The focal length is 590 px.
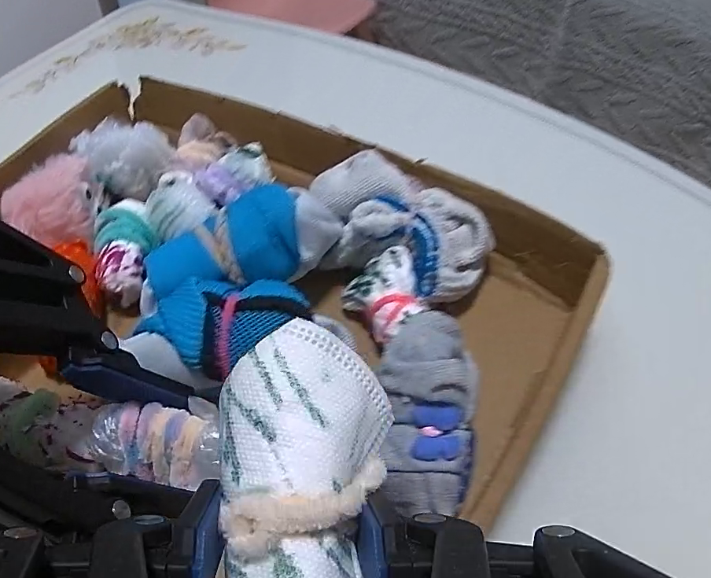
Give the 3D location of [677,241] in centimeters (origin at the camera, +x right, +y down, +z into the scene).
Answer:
(20.1, -3.5, 32.3)

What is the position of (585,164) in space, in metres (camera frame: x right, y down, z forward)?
(0.156, -0.086, 0.367)

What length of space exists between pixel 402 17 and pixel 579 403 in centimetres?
106.2

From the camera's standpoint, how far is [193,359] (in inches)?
8.83

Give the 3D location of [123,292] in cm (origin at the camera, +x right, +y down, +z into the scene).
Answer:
(-11.4, 0.0, 27.1)

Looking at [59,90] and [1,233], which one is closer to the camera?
[1,233]

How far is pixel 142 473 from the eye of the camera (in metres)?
0.201

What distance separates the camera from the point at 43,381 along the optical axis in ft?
0.829

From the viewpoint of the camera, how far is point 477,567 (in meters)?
0.081

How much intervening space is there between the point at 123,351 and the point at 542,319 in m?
0.194

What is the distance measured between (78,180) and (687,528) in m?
0.342

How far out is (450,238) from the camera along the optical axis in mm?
271

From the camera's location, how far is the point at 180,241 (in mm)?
264

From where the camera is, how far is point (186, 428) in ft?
0.672

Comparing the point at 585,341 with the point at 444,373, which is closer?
the point at 444,373

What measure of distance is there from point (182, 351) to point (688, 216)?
1.052ft

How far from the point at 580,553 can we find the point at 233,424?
0.087 metres

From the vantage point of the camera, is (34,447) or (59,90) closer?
(34,447)

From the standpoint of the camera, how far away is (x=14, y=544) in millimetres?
76

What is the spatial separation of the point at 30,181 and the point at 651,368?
0.341 metres

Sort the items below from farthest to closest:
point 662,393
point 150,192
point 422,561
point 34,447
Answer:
point 150,192 → point 662,393 → point 34,447 → point 422,561

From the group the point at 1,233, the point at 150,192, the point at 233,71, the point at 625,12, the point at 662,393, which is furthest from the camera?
the point at 625,12

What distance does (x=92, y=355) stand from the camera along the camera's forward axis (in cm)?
18.8
